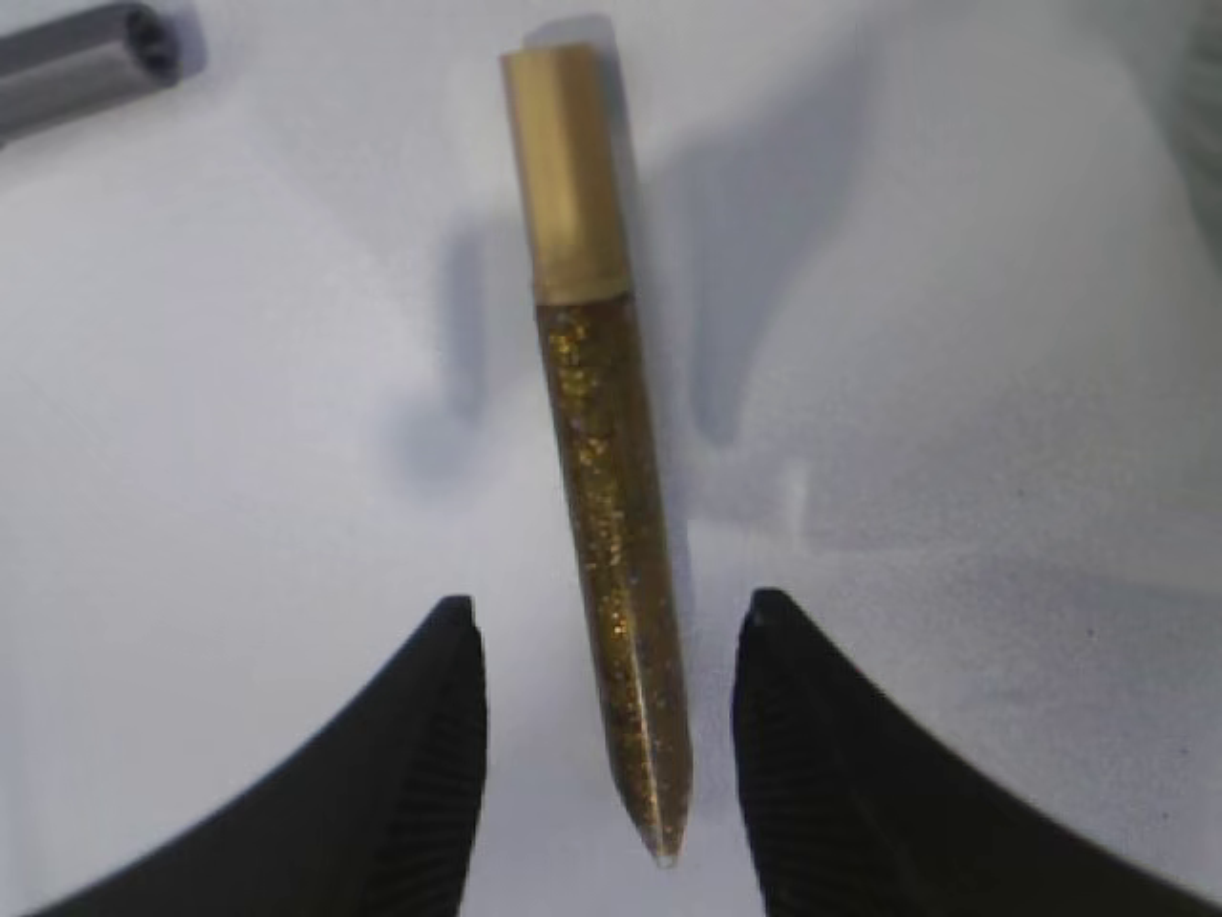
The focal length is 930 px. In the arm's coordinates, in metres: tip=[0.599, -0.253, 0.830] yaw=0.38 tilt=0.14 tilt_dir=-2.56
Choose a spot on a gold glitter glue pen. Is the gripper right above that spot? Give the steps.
Gold glitter glue pen: pixel (594, 478)
Where the gripper would land: (622, 529)
Error right in the picture ≈ -0.004 m
Error up in the picture ≈ 0.008 m
Picture right, in the arm's axes = (cos(yaw), sin(yaw)) = (cos(0.38), sin(0.38)) = (0.929, 0.371)
Picture up, in the arm's axes = (-sin(yaw), cos(yaw)) = (-0.371, 0.929)
Move = error right * picture right + error up * picture up = -0.004 * (0.929, 0.371) + 0.008 * (-0.371, 0.929) = (-0.007, 0.006) m
Goal = tip + move = (0.599, -0.253) + (-0.007, 0.006) = (0.592, -0.247) m
Distance to move = sqrt((-0.007)^2 + 0.006^2) = 0.009 m
Lined up (within 0.02 m)? 0.009 < 0.02, so yes
